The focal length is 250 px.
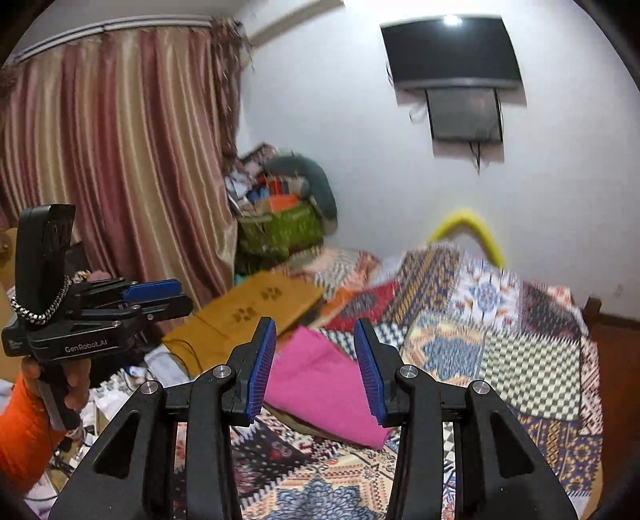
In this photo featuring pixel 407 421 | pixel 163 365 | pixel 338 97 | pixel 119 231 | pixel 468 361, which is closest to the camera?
pixel 407 421

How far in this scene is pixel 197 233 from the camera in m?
1.565

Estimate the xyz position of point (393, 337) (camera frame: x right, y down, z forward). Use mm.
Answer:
(177, 159, 509)

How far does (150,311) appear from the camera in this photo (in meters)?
0.153

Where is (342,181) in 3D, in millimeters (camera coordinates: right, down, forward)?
(201, -574, 1614)

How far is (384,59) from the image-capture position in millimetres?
1035

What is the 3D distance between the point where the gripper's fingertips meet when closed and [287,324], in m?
0.620

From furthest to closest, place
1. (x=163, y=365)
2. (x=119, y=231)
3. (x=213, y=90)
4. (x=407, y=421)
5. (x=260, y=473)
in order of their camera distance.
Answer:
(x=213, y=90)
(x=119, y=231)
(x=163, y=365)
(x=260, y=473)
(x=407, y=421)

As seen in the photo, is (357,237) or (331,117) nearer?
(331,117)

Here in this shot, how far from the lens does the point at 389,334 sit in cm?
52.1

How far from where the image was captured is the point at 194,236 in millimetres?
1547

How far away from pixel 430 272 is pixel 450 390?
25.23 inches

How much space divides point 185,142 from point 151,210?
544mm

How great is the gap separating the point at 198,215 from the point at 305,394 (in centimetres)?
154.0

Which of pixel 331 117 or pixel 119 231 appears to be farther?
pixel 331 117

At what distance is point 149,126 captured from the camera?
3.935 feet

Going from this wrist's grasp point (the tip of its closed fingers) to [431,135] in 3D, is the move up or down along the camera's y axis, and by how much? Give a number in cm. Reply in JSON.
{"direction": "up", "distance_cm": 76.2}

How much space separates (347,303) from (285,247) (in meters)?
0.926

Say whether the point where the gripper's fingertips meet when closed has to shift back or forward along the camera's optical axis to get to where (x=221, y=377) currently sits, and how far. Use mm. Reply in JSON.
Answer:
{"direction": "back", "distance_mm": 55}

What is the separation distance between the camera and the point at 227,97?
5.317 ft

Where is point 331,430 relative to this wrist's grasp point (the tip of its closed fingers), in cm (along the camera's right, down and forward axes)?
(2.6, 20.1, 16.9)

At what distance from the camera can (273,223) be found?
153.2 cm

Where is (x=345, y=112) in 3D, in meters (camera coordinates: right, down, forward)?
(0.212, -0.984, 1.364)

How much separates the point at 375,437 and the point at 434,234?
1357mm

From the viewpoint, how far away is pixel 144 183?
49.36 inches

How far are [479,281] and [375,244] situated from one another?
44.30 inches
